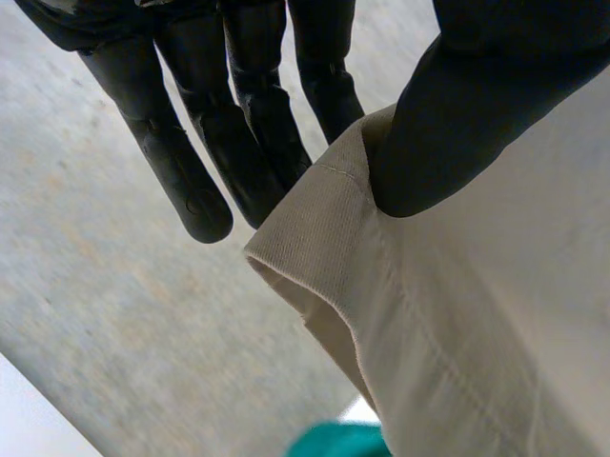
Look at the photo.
point [77, 113] z-depth: 73.0 centimetres
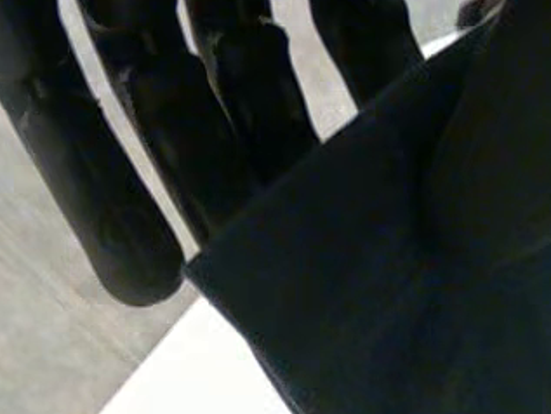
point [106, 392] z-depth: 81.5 centimetres
